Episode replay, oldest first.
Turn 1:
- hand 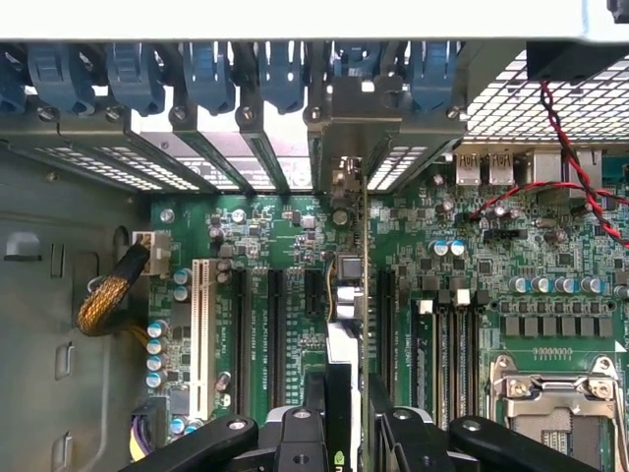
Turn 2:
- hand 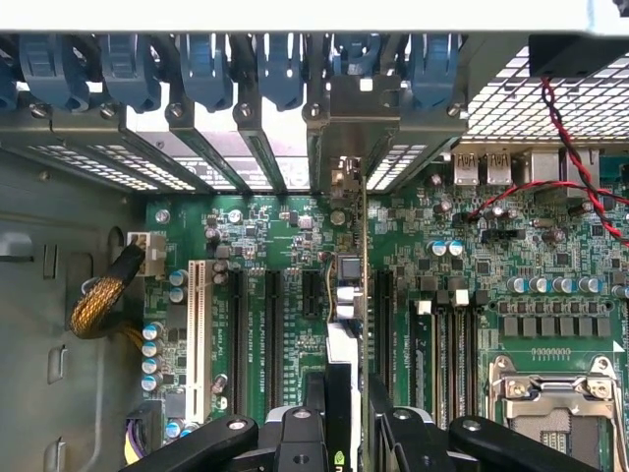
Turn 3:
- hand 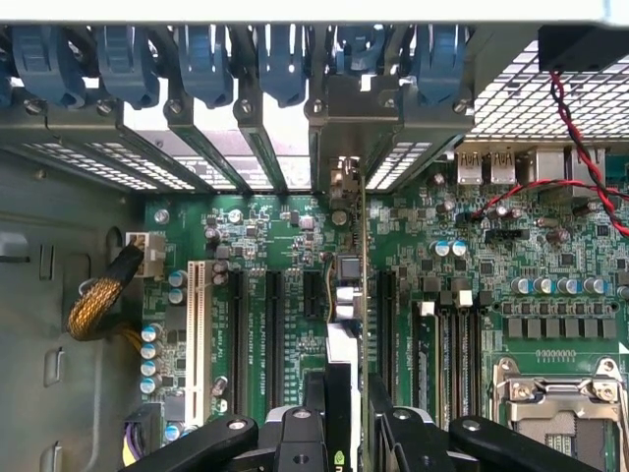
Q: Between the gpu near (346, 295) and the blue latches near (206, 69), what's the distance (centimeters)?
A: About 9.6 cm apart.
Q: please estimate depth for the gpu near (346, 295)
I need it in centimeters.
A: I'd say 15.5 cm.
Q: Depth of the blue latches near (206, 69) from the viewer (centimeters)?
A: Approximately 9.6 cm.
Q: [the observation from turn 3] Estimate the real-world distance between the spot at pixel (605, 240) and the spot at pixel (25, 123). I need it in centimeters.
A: Roughly 27.3 cm.
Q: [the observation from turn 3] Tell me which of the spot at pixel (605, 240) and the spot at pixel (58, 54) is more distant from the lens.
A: The more distant is the spot at pixel (605, 240).
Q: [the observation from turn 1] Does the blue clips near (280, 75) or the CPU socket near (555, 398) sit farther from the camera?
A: The CPU socket is the more distant one.
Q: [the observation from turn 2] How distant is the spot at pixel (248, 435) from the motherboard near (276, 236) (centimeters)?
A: They're about 13.9 cm apart.
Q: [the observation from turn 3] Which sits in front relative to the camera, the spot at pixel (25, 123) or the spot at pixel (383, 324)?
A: The spot at pixel (25, 123) is nearer.
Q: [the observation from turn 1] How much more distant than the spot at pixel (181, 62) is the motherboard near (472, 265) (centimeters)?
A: Close to 11.3 cm.
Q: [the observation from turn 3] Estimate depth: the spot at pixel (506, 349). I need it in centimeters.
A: Around 21.3 cm.
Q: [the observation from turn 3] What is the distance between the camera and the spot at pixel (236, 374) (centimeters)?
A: Looks like 21.3 cm.
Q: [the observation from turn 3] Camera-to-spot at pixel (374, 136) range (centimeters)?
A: It's about 12.1 cm away.
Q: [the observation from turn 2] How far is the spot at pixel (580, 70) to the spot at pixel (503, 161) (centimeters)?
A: Just about 12.1 cm.
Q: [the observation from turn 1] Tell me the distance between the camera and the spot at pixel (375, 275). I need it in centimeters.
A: It's about 22.1 cm away.
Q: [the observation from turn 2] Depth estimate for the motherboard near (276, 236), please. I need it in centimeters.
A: About 22.1 cm from the camera.
